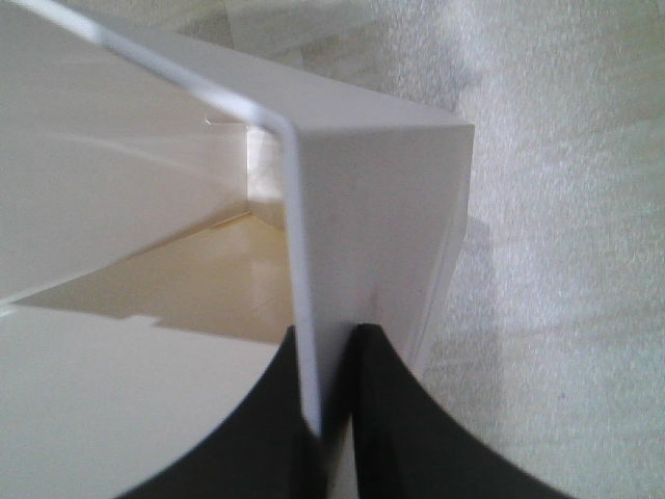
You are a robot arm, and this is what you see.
The distance of the white plastic faceted trash bin @ column 383, row 199 from the spot at pixel column 629, row 219 is about 63.4 centimeters.
From where the picture was taken, the white plastic faceted trash bin @ column 383, row 199 is about 11.5 centimeters away.
The nearer to the camera, of the spot at pixel column 511, row 321 and the spot at pixel column 284, row 478, is the spot at pixel column 284, row 478.
The depth at the spot at pixel column 498, row 467 is 6.5 centimeters.
